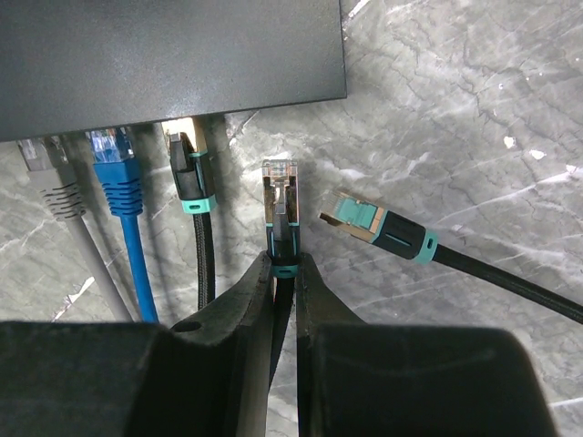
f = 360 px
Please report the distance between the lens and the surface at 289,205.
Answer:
about 0.125 m
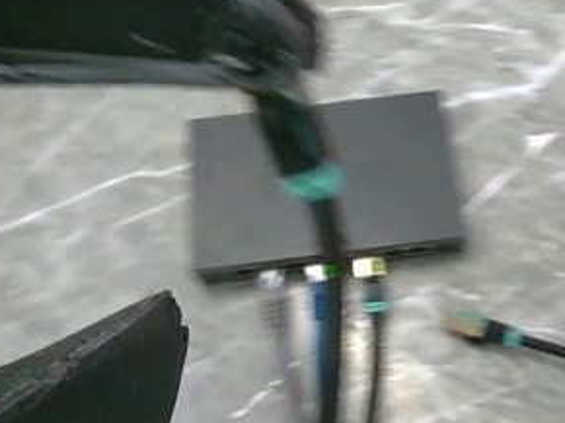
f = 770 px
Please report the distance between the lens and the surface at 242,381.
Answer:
about 0.442 m
